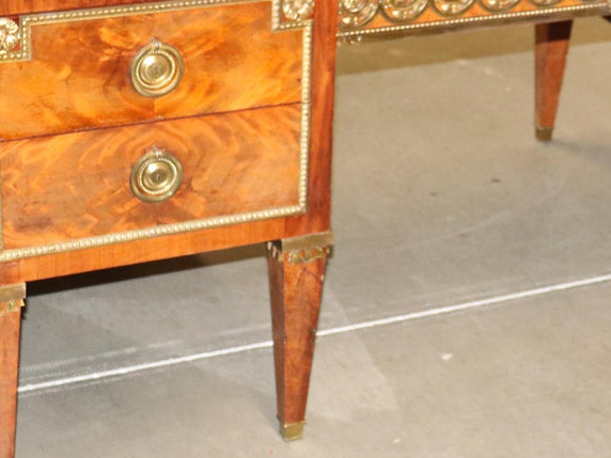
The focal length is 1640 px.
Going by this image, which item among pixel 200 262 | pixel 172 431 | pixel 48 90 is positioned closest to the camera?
pixel 48 90

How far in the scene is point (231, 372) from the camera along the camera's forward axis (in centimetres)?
225

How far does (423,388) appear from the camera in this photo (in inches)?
87.0

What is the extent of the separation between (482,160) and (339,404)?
2.62 feet

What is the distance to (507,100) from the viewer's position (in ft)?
10.1

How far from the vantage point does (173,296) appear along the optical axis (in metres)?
2.43

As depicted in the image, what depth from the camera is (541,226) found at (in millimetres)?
2634

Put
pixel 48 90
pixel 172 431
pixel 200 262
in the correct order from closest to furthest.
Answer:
1. pixel 48 90
2. pixel 172 431
3. pixel 200 262

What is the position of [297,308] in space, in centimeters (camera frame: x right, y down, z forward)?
(-1, 10, 201)

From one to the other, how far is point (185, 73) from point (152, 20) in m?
0.07

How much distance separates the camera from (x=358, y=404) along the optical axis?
85.7 inches

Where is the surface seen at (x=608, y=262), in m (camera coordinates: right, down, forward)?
(0.47, 0.05, 2.53)

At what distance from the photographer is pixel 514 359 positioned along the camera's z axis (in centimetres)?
228

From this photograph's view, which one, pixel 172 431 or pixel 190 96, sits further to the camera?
pixel 172 431

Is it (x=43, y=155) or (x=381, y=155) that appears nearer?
(x=43, y=155)

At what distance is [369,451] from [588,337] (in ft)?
1.40

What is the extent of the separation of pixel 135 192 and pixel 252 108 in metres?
0.16

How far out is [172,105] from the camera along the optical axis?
5.90 ft

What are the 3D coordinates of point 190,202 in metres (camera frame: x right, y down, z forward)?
(-0.13, -0.03, 1.87)

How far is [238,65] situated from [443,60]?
59.1 inches

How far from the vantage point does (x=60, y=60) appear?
173 cm

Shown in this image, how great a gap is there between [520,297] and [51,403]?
709 millimetres
